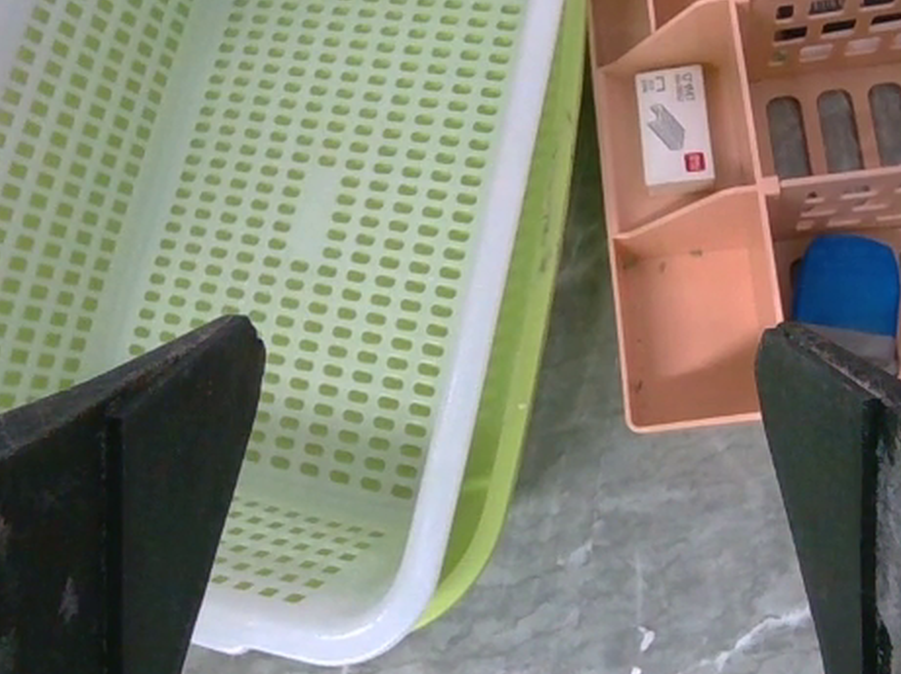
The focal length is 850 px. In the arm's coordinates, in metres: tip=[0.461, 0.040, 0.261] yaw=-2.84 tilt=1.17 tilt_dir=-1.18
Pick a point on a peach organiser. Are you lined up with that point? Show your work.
Peach organiser: at (712, 297)
Spot straight below the gripper: (630, 425)
Error right in the picture ≈ 0.035 m
Error up in the picture ≈ 0.060 m
Picture right, in the arm's axes = (cos(yaw), sin(yaw)) = (cos(-2.84), sin(-2.84)) = (-0.955, -0.297)
Picture up, in the arm's axes = (-sin(yaw), cos(yaw)) = (0.297, -0.955)
Move = error right × picture right + error up × picture up = 0.035 × (-0.955, -0.297) + 0.060 × (0.297, -0.955) = (-0.016, -0.068) m
Target = tip + move = (0.461, 0.040) + (-0.016, -0.068) = (0.445, -0.028) m
Length of the move = √((-0.016)² + (-0.068)²) = 0.070 m
Lined up (within 0.02 m)? 0.070 ≥ 0.02, so no
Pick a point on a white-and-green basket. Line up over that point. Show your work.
White-and-green basket: at (516, 161)
Spot straight below the gripper: (630, 425)
Error right in the picture ≈ -0.033 m
Error up in the picture ≈ 0.092 m
Picture right, in the arm's axes = (cos(yaw), sin(yaw)) = (cos(-2.84), sin(-2.84)) = (-0.955, -0.297)
Picture up, in the arm's axes = (-sin(yaw), cos(yaw)) = (0.297, -0.955)
Move = error right × picture right + error up × picture up = -0.033 × (-0.955, -0.297) + 0.092 × (0.297, -0.955) = (0.059, -0.078) m
Target = tip + move = (0.461, 0.040) + (0.059, -0.078) = (0.520, -0.038) m
Length of the move = √(0.059² + (-0.078)²) = 0.098 m
Already lined up (within 0.02 m)? 0.098 ≥ 0.02, so no
